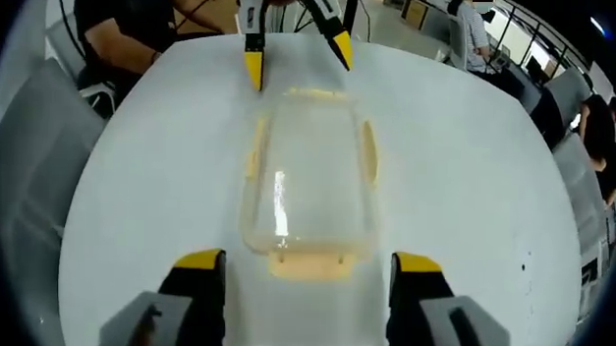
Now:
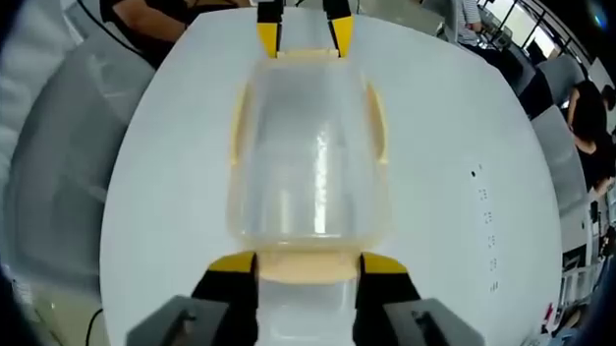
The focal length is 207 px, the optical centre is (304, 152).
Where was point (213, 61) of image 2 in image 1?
[167, 118]
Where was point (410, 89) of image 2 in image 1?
[457, 158]
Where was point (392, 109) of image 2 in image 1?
[442, 201]
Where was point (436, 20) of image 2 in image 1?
[436, 45]
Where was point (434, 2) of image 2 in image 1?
[434, 27]
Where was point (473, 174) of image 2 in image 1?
[522, 264]
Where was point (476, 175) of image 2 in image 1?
[525, 263]
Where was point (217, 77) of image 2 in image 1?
[167, 149]
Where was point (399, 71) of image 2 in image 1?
[440, 127]
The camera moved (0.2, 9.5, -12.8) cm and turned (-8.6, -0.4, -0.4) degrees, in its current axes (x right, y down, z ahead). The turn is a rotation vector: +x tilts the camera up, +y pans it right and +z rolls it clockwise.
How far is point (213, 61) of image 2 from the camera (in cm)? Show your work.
Same point in image 1: (167, 118)
Lens distortion: too large to triangulate
Depth by eye ≈ 33.2 cm
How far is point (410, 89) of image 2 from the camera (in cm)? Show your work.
Same point in image 1: (457, 158)
Lens distortion: too large to triangulate
Depth by eye ≈ 34.3 cm
